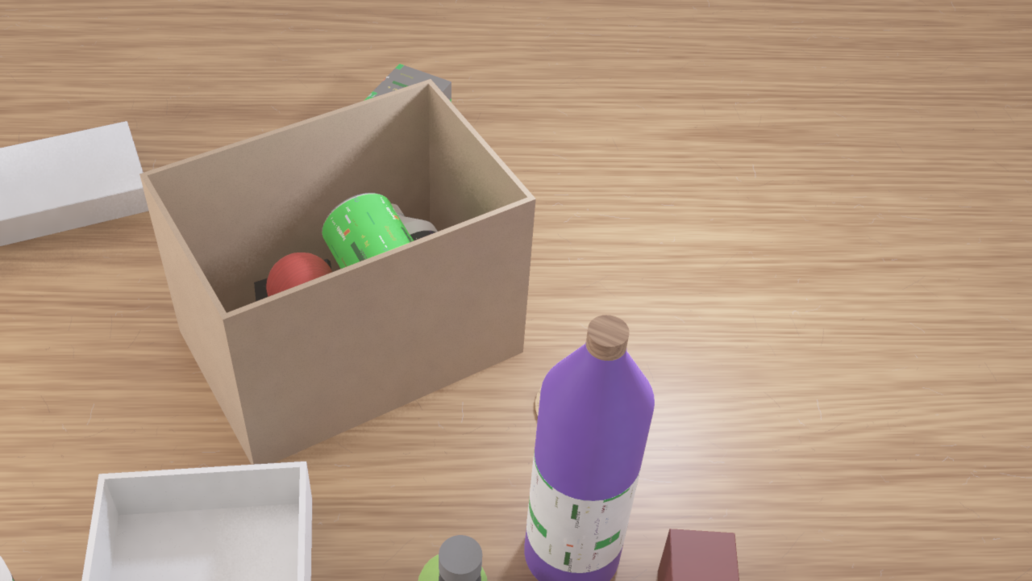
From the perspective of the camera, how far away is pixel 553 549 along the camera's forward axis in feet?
3.213

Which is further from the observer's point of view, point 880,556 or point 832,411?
point 832,411

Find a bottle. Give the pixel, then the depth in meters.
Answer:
(587, 457), 0.869 meters

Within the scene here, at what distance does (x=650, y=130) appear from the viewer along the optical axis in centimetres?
146.7

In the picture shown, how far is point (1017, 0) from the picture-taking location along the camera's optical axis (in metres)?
1.712

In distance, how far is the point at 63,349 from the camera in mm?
1184

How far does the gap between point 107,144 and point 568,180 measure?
1.781ft

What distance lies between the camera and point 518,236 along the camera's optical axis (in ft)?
3.521

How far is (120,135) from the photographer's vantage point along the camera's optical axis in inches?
53.39

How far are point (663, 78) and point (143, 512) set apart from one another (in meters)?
0.873

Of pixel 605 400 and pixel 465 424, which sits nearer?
pixel 605 400

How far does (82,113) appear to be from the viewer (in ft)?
4.713

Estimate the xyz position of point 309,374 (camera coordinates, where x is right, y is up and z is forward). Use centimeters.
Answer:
(-18.7, -7.6, 104.3)

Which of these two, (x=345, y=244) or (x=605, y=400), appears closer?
(x=605, y=400)

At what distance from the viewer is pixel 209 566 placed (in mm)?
1024

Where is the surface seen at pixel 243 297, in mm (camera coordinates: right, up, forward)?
(-288, -7, 1218)

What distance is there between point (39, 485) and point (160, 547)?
5.53 inches

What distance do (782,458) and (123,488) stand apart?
0.621m
